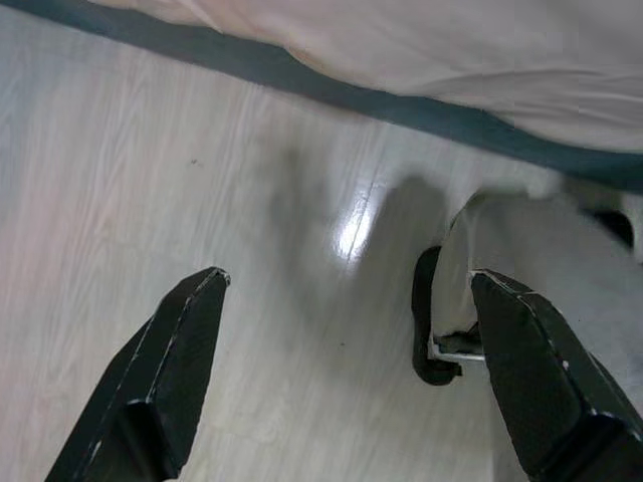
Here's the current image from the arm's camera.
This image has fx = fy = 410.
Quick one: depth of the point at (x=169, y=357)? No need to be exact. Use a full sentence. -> The distance between the lens and the point at (x=169, y=357) is 7 centimeters.
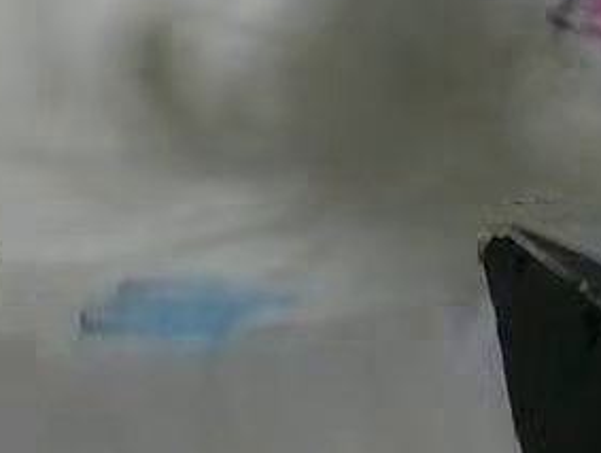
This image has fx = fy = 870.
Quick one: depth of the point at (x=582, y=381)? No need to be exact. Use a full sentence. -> The distance between the lens and the point at (x=582, y=381) is 9 centimeters.
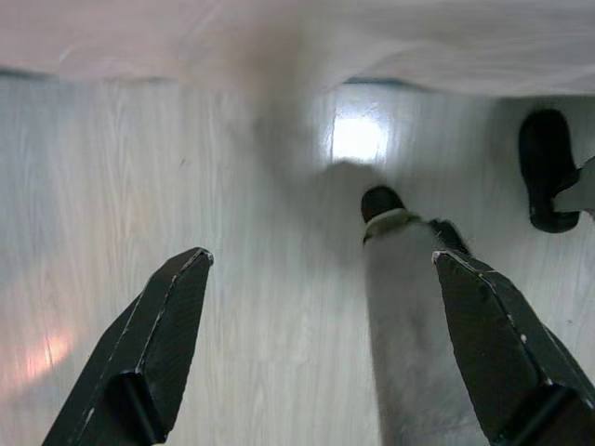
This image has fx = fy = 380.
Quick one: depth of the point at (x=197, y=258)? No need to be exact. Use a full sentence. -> The distance between the lens and the point at (x=197, y=258) is 10 centimeters.
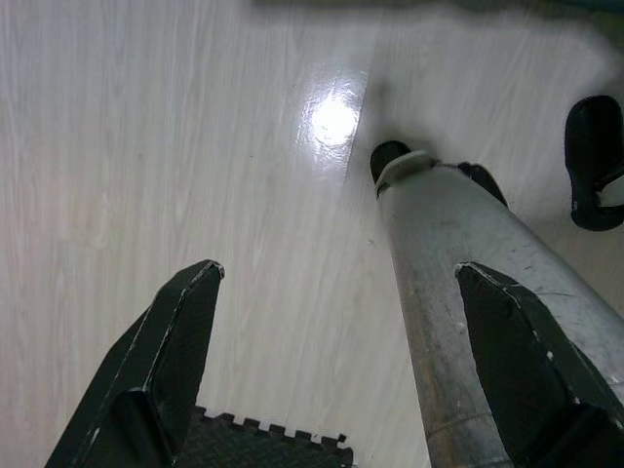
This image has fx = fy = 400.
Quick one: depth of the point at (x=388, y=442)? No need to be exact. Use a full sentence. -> The distance between the lens and the point at (x=388, y=442) is 76 centimeters.
